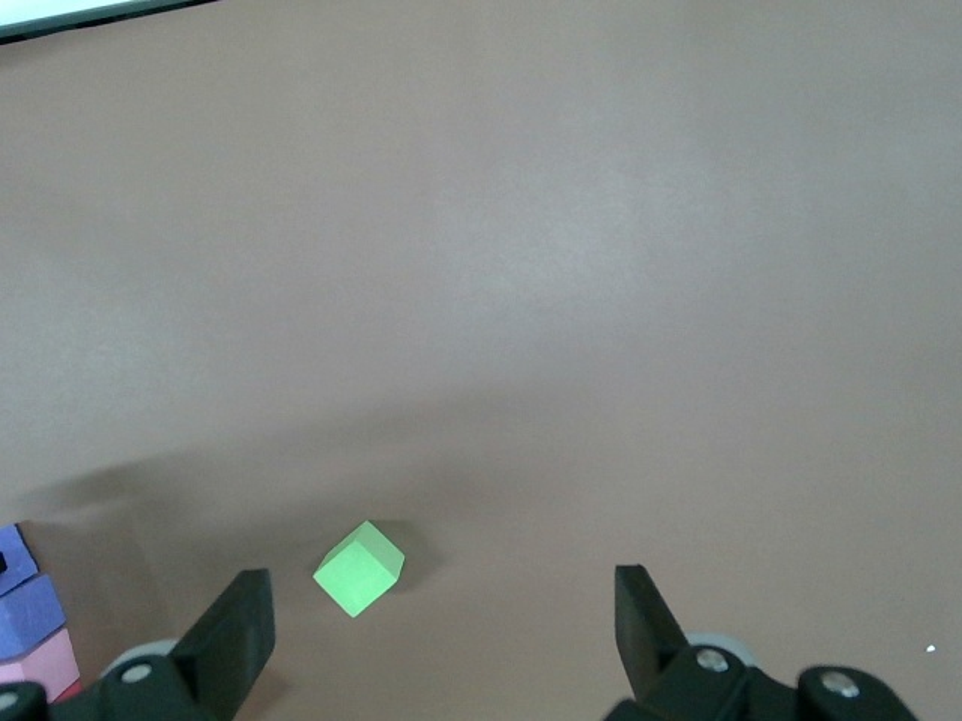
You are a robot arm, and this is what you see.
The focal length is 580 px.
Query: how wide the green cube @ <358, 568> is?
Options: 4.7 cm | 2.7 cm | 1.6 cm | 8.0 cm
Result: 8.0 cm
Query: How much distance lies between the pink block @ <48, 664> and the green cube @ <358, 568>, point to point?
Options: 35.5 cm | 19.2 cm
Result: 35.5 cm
